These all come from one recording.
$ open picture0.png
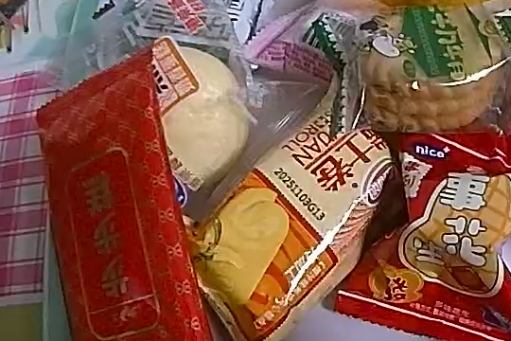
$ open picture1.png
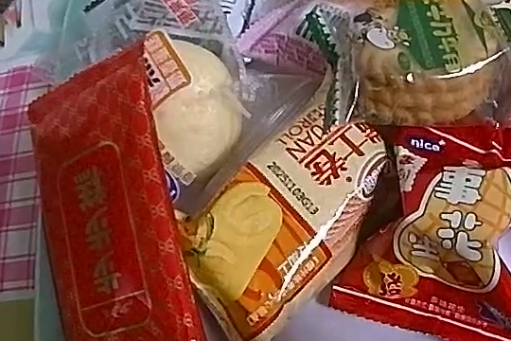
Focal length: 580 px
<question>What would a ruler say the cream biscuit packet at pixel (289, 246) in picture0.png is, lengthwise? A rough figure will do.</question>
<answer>8 cm</answer>
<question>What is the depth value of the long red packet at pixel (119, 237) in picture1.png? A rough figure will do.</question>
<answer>18 cm</answer>
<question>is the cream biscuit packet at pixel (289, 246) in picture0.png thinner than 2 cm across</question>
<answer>no</answer>
